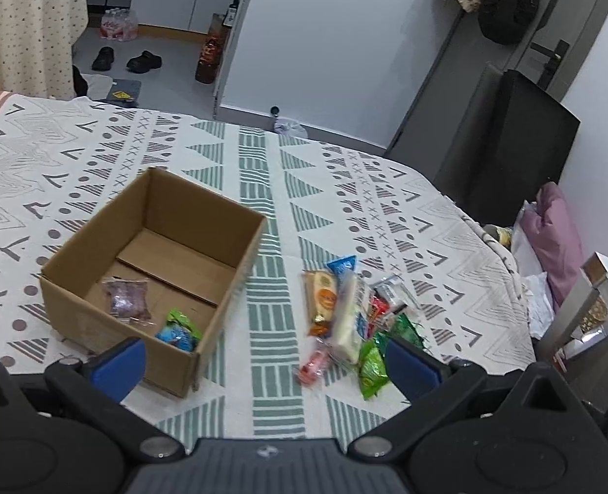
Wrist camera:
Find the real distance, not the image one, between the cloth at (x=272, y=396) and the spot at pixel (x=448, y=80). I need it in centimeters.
160.3
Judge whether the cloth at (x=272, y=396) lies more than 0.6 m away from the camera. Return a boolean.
false
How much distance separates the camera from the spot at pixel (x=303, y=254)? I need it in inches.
20.8
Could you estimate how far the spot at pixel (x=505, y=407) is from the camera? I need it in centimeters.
6.7
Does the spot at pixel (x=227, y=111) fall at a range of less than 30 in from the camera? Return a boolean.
false
